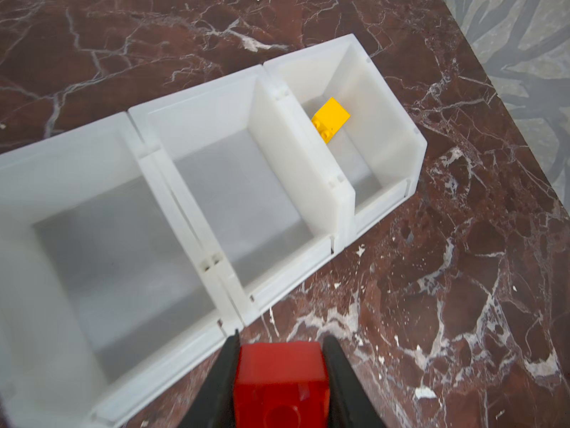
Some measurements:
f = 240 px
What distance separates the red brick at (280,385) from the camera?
Seen from the camera, the red brick at (280,385) lies at a depth of 2.8 in.
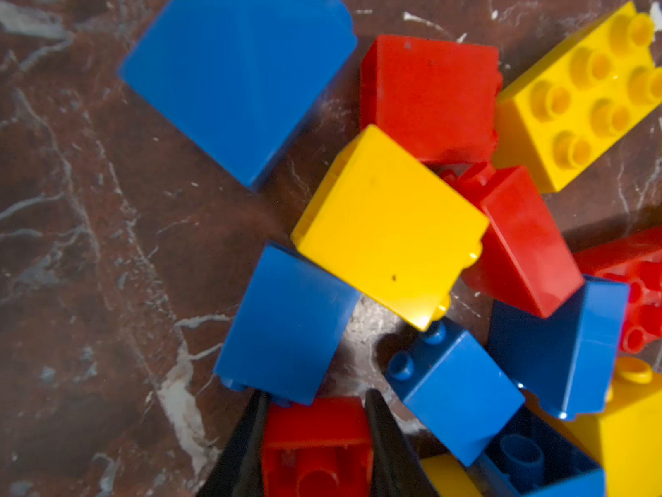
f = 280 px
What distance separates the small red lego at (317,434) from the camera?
Seen from the camera, the small red lego at (317,434) lies at a depth of 3.1 in.
